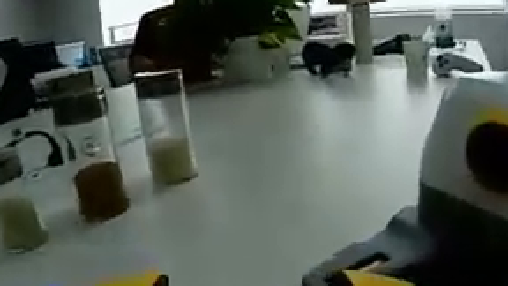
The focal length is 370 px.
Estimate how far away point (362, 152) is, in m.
0.430
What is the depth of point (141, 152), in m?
0.532
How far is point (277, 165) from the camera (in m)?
0.429
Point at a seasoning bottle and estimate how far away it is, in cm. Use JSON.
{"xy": [163, 106], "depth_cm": 38.6}
